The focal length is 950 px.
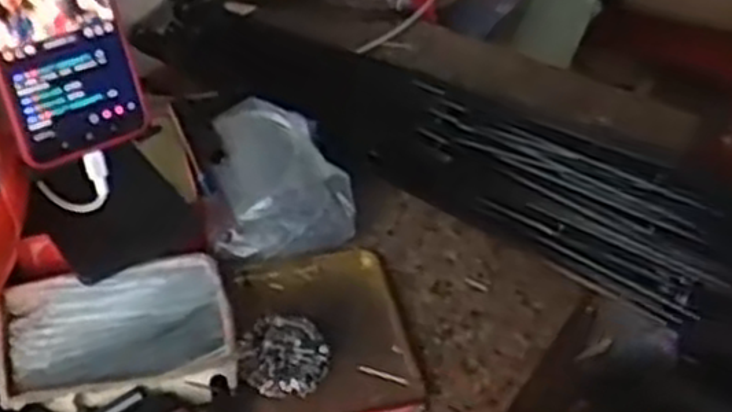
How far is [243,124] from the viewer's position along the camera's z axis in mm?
632

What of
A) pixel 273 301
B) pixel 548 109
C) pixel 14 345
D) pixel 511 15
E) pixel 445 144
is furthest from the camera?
pixel 511 15

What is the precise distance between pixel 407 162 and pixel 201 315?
0.605ft

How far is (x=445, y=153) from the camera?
0.649 m

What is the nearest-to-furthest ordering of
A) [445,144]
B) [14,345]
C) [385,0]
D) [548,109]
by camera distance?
[14,345], [445,144], [548,109], [385,0]

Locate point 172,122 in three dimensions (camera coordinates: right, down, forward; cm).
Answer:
(-12.7, -5.5, 61.7)

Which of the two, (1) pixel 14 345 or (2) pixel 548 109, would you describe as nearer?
(1) pixel 14 345

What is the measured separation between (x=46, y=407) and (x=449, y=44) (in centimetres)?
44.8

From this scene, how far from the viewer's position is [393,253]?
0.619m

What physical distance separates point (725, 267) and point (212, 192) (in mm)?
308

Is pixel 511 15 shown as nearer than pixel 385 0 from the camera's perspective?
No

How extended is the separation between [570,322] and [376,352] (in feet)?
0.390

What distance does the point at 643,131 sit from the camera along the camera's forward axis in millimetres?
733

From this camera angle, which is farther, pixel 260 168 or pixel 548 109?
pixel 548 109

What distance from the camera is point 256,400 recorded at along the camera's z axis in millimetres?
527

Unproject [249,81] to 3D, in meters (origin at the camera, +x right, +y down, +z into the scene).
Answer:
(-0.088, -0.094, 0.716)

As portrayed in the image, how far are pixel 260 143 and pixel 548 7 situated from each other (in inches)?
23.42

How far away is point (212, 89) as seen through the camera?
730 mm

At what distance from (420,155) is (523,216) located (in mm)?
81

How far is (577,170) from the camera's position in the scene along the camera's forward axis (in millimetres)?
624

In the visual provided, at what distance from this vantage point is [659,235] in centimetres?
60.2

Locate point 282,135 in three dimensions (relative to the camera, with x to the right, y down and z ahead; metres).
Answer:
(-0.056, -0.047, 0.631)

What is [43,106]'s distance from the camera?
50.8 centimetres
